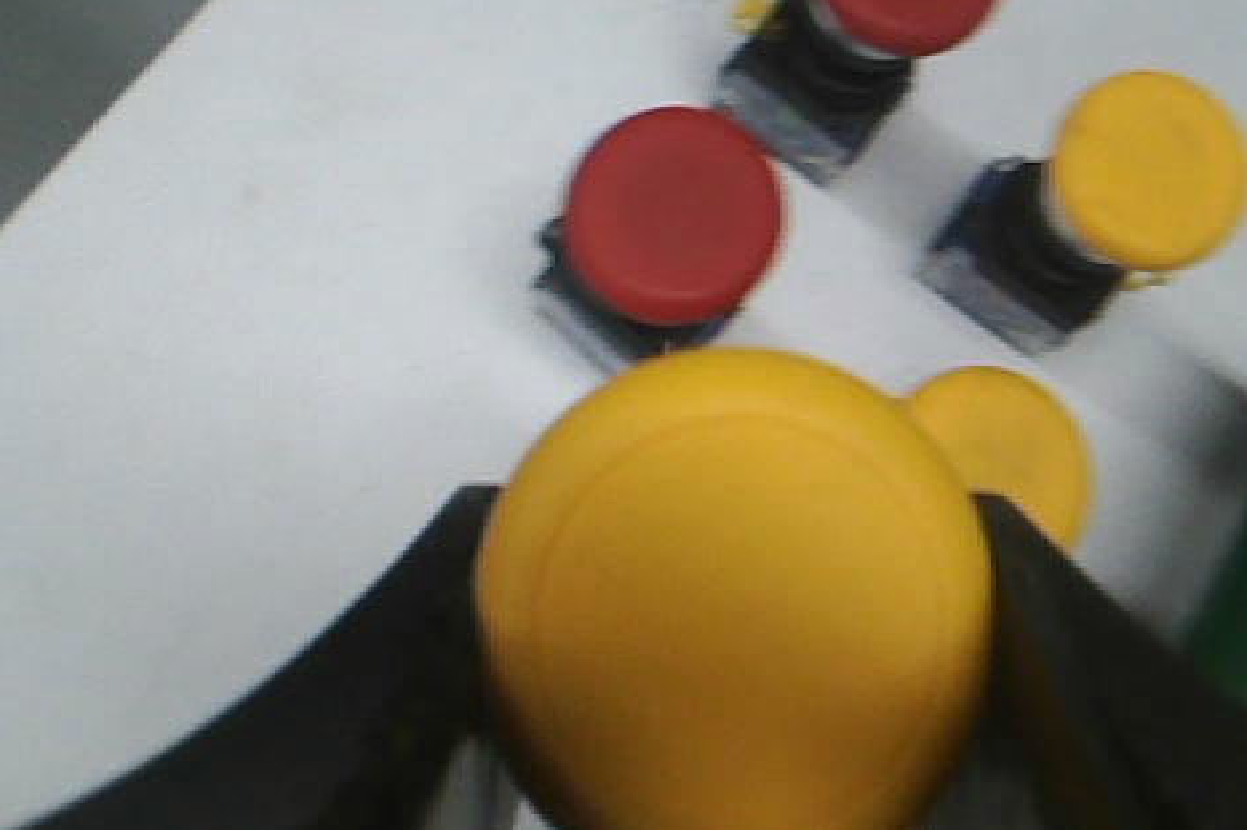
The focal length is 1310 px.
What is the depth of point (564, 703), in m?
0.098
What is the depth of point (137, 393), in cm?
27.0
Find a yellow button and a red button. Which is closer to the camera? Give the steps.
Yellow button: at (732, 580), depth: about 9.9 cm
Red button: at (674, 214), depth: about 21.9 cm
Comparison: 9.9 < 21.9
Closer: yellow button
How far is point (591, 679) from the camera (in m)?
0.098
